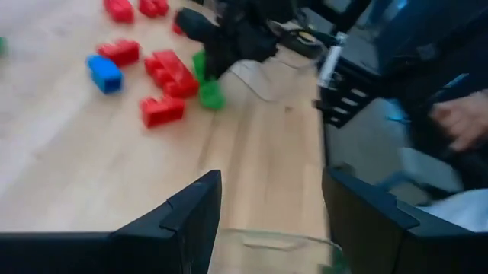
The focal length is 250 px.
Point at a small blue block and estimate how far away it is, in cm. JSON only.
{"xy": [107, 77], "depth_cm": 36.3}
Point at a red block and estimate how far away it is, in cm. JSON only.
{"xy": [163, 111], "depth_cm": 37.9}
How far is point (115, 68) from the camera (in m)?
0.378
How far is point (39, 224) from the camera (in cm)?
26.0
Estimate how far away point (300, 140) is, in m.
0.510
